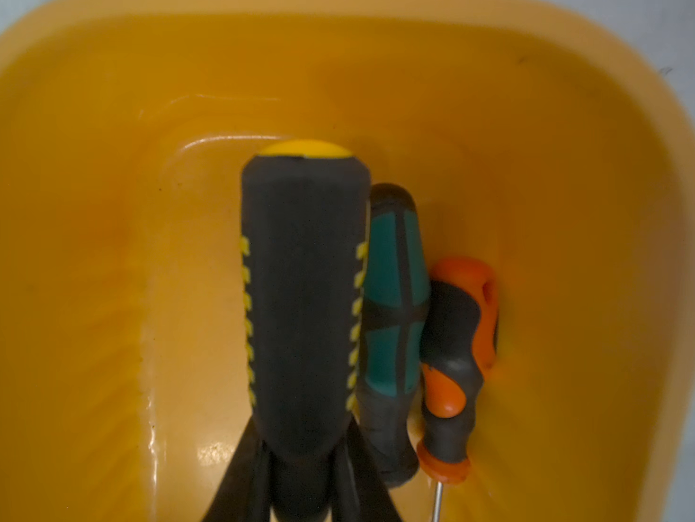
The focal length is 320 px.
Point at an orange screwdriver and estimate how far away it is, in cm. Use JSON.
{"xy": [460, 326], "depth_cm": 10.2}
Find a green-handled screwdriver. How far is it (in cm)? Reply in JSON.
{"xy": [397, 285], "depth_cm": 9.7}
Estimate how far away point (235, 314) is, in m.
0.13
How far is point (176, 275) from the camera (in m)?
0.13
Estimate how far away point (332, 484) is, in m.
0.08
